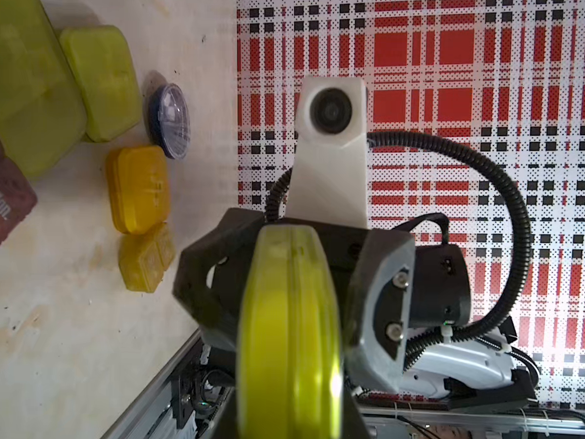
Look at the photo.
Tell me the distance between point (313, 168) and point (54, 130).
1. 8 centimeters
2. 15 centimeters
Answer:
2
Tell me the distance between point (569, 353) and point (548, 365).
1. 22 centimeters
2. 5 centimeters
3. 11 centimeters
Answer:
2
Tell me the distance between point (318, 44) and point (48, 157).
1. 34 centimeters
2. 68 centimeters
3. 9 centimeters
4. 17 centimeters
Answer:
2
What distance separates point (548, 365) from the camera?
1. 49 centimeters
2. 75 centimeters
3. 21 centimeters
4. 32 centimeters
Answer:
2
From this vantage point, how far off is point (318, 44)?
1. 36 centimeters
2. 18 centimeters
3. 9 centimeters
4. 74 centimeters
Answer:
4
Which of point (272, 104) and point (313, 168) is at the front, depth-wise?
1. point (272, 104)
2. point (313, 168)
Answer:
2
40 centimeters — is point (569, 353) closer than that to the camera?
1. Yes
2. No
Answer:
2
